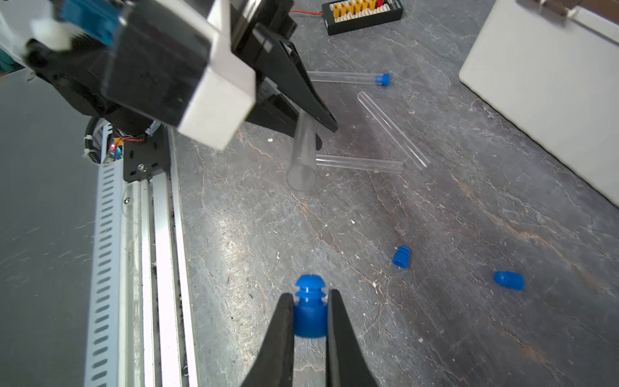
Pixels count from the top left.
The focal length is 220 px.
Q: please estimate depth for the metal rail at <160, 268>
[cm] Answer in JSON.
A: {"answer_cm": 28.6}
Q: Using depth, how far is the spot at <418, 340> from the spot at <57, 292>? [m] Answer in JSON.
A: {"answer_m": 0.451}
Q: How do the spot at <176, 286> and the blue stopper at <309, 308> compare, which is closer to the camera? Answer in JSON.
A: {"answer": "blue stopper at <309, 308>"}
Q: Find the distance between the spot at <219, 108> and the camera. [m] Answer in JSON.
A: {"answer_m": 0.088}
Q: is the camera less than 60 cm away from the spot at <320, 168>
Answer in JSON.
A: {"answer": true}
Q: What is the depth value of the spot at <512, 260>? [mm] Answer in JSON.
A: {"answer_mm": 245}
